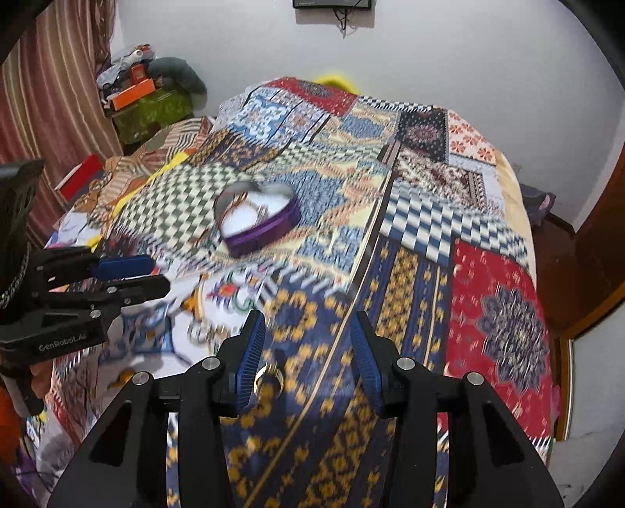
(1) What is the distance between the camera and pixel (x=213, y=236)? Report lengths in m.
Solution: 0.282 m
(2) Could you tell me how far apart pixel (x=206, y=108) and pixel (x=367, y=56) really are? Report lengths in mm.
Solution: 1151 mm
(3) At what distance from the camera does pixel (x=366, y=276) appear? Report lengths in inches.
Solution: 7.8 in
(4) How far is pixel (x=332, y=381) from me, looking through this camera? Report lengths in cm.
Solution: 14.0 cm
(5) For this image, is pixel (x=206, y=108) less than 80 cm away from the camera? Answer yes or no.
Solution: no
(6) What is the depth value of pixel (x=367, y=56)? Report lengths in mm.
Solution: 892 mm
